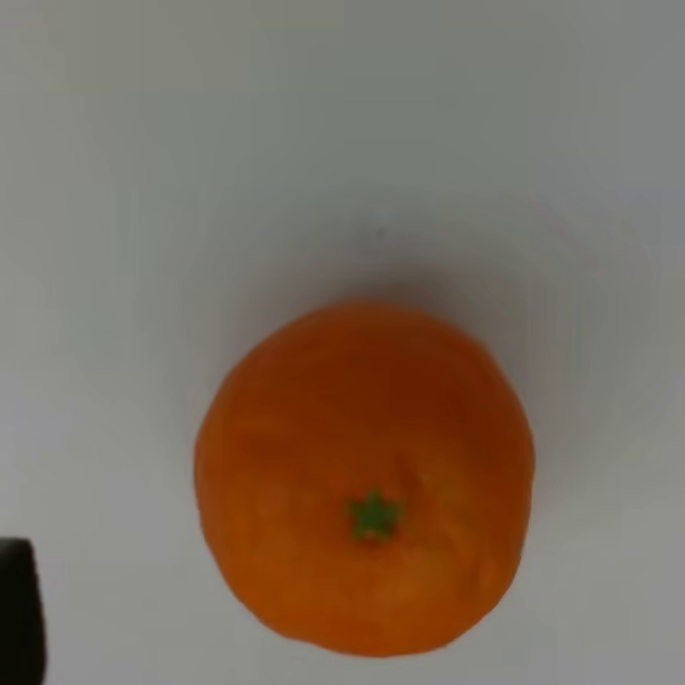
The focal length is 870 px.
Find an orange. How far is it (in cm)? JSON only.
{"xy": [364, 448], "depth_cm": 16.5}
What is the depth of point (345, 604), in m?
0.17
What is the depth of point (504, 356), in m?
0.22
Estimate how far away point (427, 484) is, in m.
0.16
